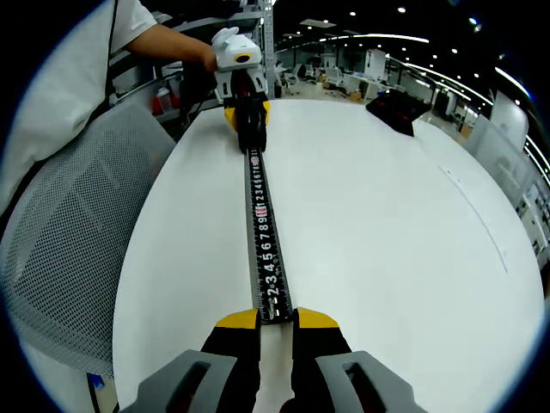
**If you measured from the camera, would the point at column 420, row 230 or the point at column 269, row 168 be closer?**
the point at column 420, row 230

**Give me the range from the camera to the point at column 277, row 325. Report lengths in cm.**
11.2 centimetres

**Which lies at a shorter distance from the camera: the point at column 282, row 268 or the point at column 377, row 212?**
the point at column 282, row 268

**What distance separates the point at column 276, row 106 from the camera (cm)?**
46.1 centimetres

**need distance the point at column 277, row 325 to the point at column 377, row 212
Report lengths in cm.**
16.4 centimetres

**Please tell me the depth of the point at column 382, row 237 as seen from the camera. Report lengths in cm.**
16.9 centimetres

